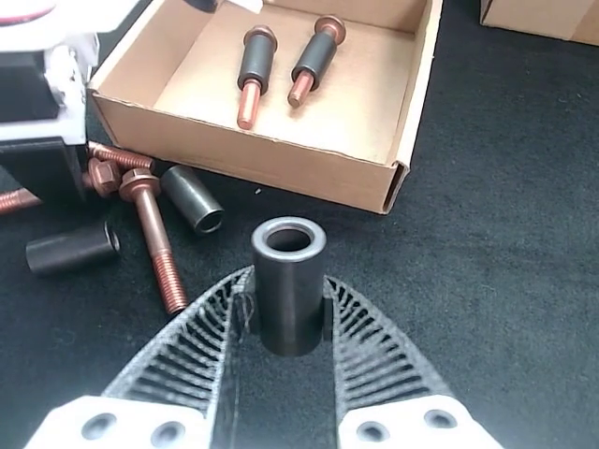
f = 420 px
Point (566, 302) has a depth from the camera of 19.6 centimeters.
The camera is separated from point (148, 274) by 20.5 centimeters.
Point (477, 238) lies at roughly 21.4 centimeters from the camera.
The z-distance from the camera to point (226, 319) is 10.6 centimeters.
Measured from the camera, point (434, 357) is 18.2 centimeters away.
The distance separating point (566, 302) and point (462, 42) is roughly 19.0 centimeters.
The picture puts point (533, 36) at a depth of 30.2 centimeters.
The z-distance from the camera to point (462, 42) is 29.6 centimeters.
